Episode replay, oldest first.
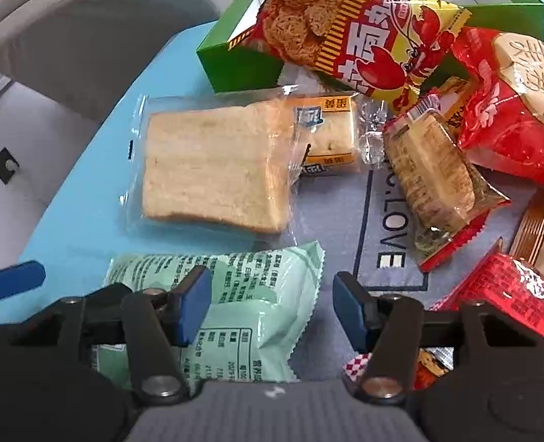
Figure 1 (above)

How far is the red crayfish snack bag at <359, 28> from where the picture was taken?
about 204 millimeters
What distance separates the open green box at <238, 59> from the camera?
about 272 millimeters
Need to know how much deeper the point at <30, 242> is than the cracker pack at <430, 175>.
about 118 millimeters
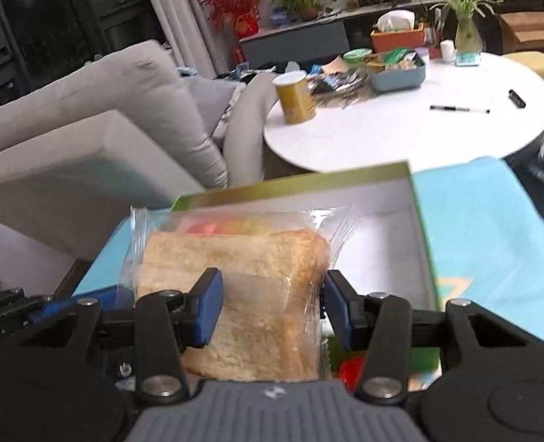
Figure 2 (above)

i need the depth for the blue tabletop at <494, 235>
about 343 millimeters
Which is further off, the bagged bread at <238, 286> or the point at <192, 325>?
the bagged bread at <238, 286>
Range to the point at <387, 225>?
about 408 millimeters
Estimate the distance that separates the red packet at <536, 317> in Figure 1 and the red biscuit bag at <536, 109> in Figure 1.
about 103 millimeters
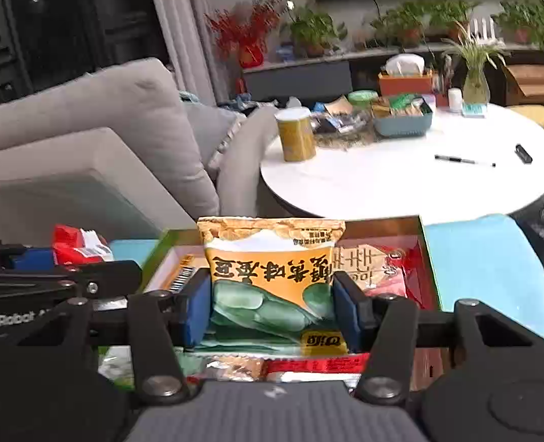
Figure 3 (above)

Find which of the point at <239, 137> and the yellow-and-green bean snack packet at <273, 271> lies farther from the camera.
the point at <239, 137>
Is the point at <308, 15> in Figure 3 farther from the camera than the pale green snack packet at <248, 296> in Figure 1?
yes
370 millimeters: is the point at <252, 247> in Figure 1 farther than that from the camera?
no
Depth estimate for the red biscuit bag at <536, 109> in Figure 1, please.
about 149 millimeters
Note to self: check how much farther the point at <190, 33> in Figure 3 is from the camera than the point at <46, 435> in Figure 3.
about 2063 millimeters
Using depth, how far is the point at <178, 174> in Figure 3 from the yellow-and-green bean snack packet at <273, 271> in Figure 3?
about 523 millimeters
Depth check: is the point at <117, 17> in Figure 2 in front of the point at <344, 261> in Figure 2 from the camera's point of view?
no
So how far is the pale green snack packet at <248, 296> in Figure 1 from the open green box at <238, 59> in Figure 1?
about 208 millimeters
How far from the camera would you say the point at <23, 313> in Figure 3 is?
about 107 millimeters
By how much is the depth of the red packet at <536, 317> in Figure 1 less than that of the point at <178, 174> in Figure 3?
509 millimeters
